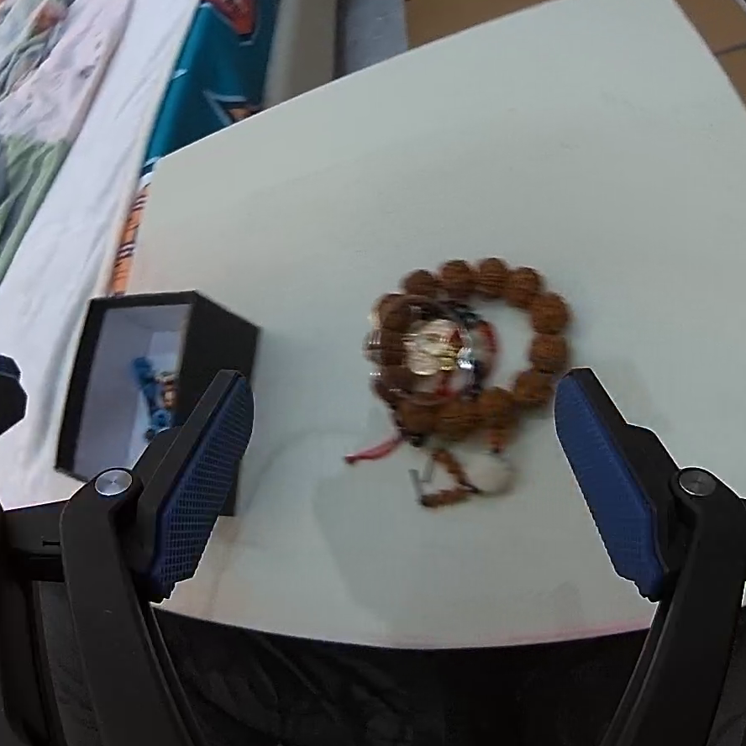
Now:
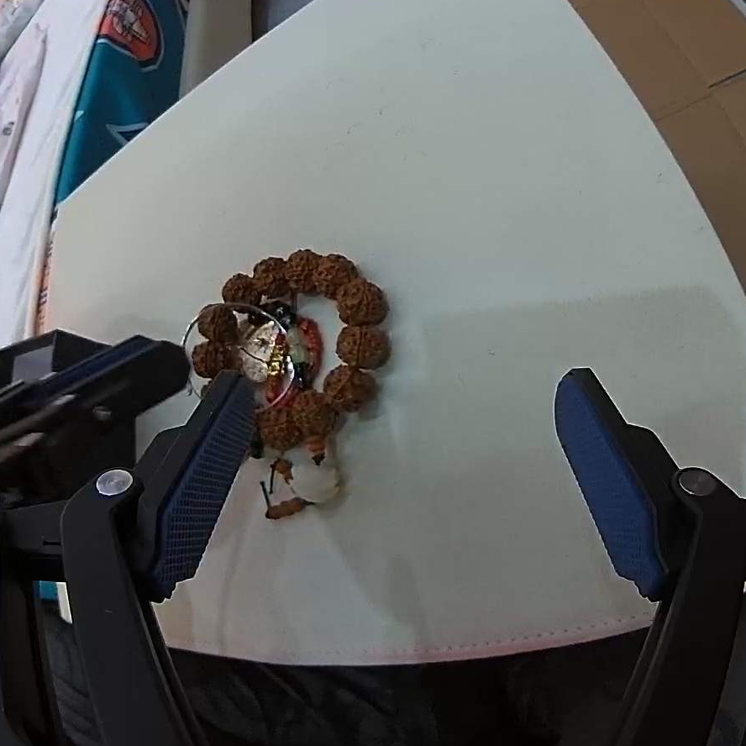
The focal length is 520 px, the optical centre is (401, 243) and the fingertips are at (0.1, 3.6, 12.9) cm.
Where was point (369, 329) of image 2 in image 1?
[558, 339]
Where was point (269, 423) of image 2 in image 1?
[451, 415]
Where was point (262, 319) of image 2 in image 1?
[436, 316]
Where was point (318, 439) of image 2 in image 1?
[497, 433]
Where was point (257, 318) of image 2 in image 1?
[431, 314]
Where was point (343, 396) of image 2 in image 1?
[533, 395]
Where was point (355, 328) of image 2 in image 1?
[548, 336]
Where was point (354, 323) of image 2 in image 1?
[547, 331]
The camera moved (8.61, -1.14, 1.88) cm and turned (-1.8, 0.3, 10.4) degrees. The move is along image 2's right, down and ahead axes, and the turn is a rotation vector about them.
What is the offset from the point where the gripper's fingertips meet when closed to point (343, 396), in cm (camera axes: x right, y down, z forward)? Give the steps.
In image 1: (533, 395)
Lens distortion: small
Corrected for the turn = (533, 395) rotated by (1.8, -0.3, -10.4) degrees = (553, 352)
Parallax in x = 553 - 343 = 210 px
Pixels from centre = 553 - 401 = 152 px
Depth = (focal length × move right - pixels from centre × move ahead) / parallax = (520 × 8.61 - 152 × 1.88) / 210 = (4477.2 - 285.76) / 210 = 4191.44 / 210 = 20.0 cm
Right of the camera ≈ -2.3 cm
Down from the camera ≈ 6.1 cm
Offset = (right, down, depth) - fingertips = (-2.3, 6.1, 20.0) - (0.1, 3.6, 12.9) = (-2.4, 2.5, 7.1) cm
Between the fingers? no
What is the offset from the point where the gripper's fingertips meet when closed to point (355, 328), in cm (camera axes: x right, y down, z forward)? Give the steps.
In image 1: (548, 336)
Lens distortion: small
Corrected for the turn = (548, 336) rotated by (1.8, -0.3, -10.4) degrees = (557, 292)
Parallax in x = 557 - 355 = 202 px
Pixels from centre = 557 - 401 = 156 px
Depth = (focal length × move right - pixels from centre × move ahead) / parallax = (520 × 8.61 - 156 × 1.88) / 202 = (4477.2 - 293.28) / 202 = 4183.92 / 202 = 20.7 cm
Right of the camera = (x - centre x) × depth / focal length = (355 - 401) × 20.7 / 520 = -1.8 cm
Down from the camera = (y - centre y) × depth / focal length = (328 - 243) × 20.7 / 520 = 3.4 cm
Offset = (right, down, depth) - fingertips = (-1.8, 3.4, 20.7) - (0.1, 3.6, 12.9) = (-1.9, -0.2, 7.8) cm
Between the fingers? no
